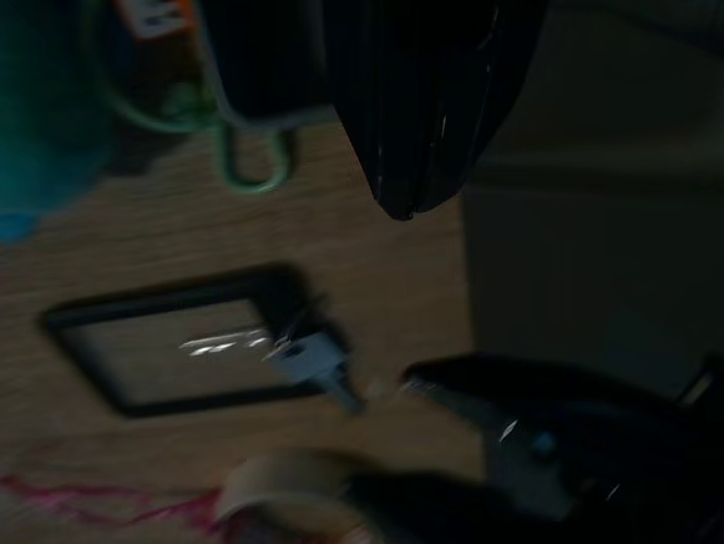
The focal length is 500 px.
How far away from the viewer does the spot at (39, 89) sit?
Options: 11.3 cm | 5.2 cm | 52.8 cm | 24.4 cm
11.3 cm
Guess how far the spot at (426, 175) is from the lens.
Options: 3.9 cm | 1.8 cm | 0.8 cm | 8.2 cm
8.2 cm
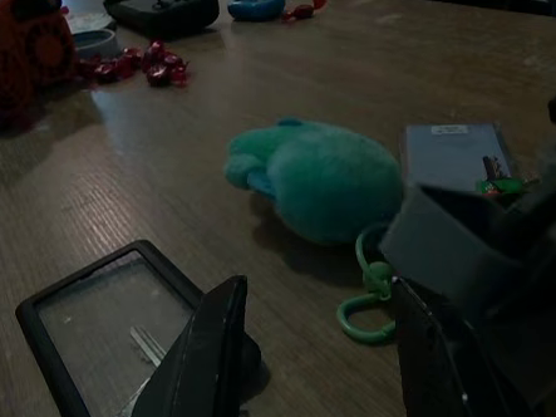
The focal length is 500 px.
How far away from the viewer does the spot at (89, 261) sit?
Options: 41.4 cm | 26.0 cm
26.0 cm
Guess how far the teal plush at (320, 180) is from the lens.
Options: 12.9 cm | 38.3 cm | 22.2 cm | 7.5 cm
22.2 cm
